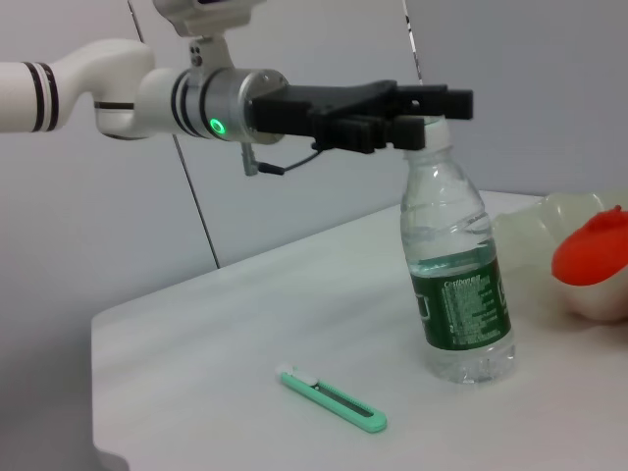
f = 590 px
**Question:** What distance is point (x=26, y=345) from the camera at?
**Answer:** 826 mm

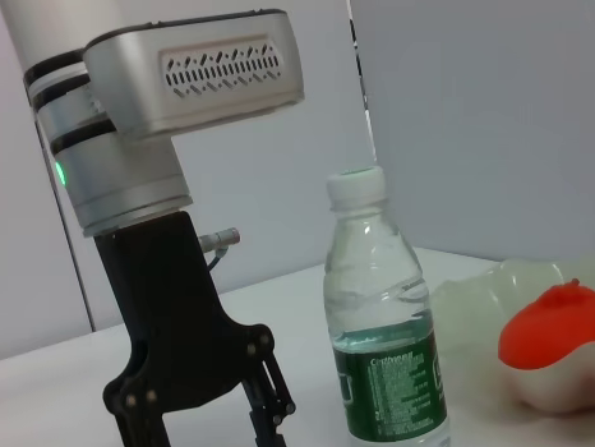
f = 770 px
**Question:** What distance is point (x=494, y=254) from the camera at?
**Answer:** 861 mm

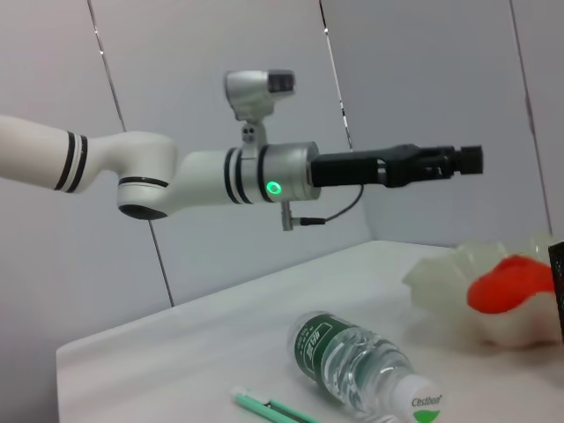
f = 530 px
**Question:** What distance is point (x=352, y=250) from the camera at?
**Answer:** 1001 mm

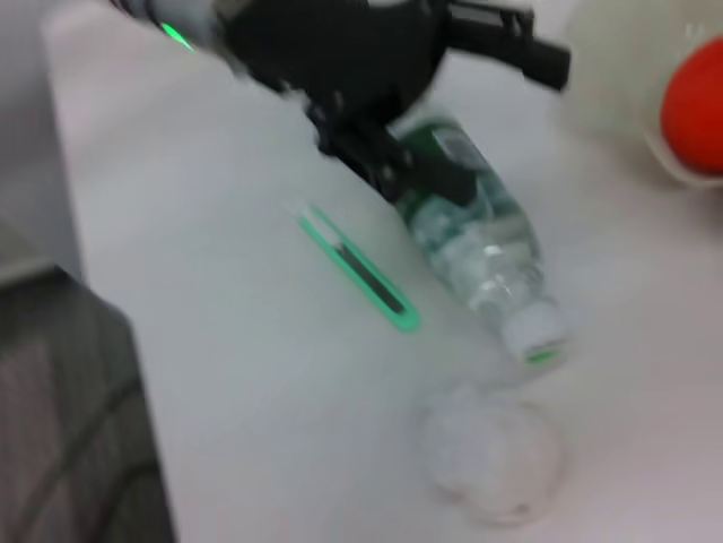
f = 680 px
**Question:** What distance is point (x=255, y=66) from the camera at?
**Answer:** 290 mm

